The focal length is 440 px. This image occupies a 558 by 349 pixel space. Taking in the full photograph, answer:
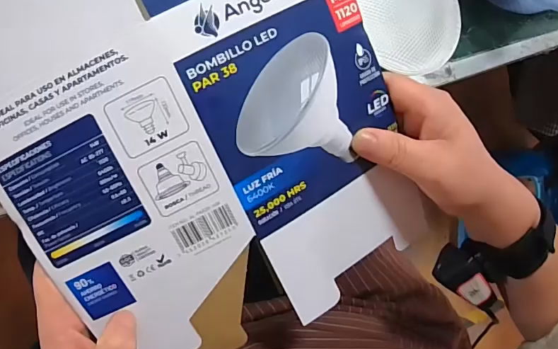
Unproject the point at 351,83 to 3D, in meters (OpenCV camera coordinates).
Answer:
(0.046, -0.055, 0.263)

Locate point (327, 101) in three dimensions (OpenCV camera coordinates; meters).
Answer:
(0.029, -0.043, 0.258)

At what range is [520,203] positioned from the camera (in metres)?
0.282

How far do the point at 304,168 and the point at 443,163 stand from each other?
89 mm

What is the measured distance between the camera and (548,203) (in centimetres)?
82.5

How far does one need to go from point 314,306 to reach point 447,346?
244mm

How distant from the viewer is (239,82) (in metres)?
0.230

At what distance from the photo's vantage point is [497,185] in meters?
0.272

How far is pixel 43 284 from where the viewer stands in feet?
0.732

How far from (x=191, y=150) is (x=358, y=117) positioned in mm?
108

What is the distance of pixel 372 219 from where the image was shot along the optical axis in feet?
0.959

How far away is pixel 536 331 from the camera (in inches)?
12.68

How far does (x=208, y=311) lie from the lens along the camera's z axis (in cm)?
26.6

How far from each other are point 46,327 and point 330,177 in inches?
7.78

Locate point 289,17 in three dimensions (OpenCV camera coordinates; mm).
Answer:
(8, -88, 234)

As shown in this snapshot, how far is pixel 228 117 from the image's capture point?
233 mm
